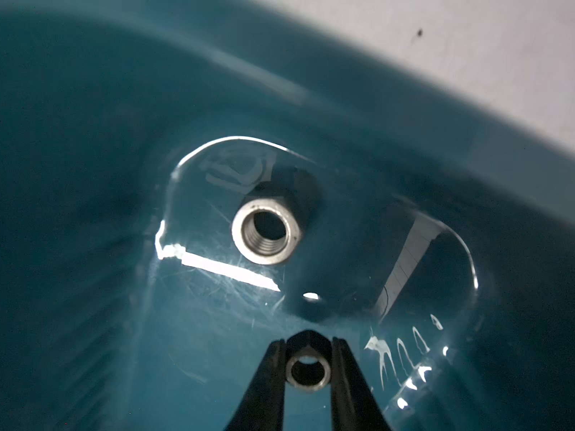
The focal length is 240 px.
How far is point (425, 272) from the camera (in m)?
0.102
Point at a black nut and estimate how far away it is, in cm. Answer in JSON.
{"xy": [308, 374], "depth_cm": 8.8}
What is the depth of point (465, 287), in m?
0.103
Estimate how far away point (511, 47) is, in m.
0.076
